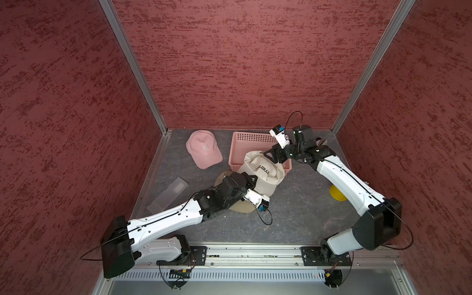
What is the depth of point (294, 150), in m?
0.68
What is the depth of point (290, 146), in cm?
69.6
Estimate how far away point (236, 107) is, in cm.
112.3
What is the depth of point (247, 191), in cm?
64.2
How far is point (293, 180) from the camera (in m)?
0.99
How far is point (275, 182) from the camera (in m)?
0.78
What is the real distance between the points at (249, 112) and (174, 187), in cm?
64.0
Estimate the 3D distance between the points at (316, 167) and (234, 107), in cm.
69.2
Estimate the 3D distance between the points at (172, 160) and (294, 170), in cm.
72.8
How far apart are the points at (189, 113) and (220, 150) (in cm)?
32.5
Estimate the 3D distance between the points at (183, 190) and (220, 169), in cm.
22.6
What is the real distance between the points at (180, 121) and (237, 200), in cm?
81.8
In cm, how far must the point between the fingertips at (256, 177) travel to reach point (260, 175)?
2.0
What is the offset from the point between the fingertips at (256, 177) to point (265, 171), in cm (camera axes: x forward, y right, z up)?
2.6, 4.2, 2.1
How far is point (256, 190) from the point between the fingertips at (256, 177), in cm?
6.5
